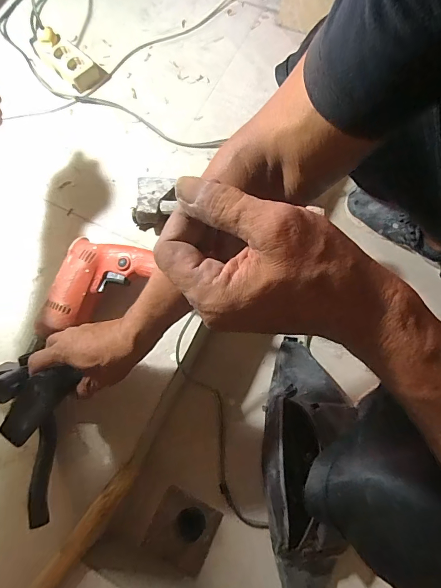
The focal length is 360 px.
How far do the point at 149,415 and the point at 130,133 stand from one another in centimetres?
51.2

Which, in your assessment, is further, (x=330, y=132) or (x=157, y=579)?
(x=157, y=579)

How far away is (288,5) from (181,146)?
0.376 meters

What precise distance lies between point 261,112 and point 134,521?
2.011 feet

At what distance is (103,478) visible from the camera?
1.685ft

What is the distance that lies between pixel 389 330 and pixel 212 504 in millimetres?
547

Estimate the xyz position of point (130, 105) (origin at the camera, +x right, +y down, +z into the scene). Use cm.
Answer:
(-17.7, -37.7, 68.3)

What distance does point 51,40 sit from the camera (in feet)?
2.187

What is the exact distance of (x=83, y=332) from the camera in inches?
17.05

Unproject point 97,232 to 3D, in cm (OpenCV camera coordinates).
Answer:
(-21.4, -11.2, 61.5)

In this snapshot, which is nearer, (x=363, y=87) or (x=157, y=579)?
(x=363, y=87)

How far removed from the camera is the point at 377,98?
0.212 metres

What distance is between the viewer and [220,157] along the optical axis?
0.325 meters

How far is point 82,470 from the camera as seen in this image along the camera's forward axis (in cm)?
51.1

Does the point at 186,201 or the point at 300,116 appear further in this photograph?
the point at 300,116

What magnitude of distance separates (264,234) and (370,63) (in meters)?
0.128

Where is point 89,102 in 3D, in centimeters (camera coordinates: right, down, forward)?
(-25.7, -38.2, 67.9)

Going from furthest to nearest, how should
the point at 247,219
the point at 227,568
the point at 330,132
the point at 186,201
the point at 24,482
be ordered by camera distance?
the point at 227,568 > the point at 24,482 > the point at 330,132 > the point at 186,201 > the point at 247,219

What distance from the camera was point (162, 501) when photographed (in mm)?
610

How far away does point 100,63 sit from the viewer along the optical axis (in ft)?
2.322

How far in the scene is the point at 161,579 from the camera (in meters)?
0.536

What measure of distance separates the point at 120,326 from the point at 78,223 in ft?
0.967

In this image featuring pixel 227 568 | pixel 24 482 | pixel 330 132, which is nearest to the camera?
pixel 330 132
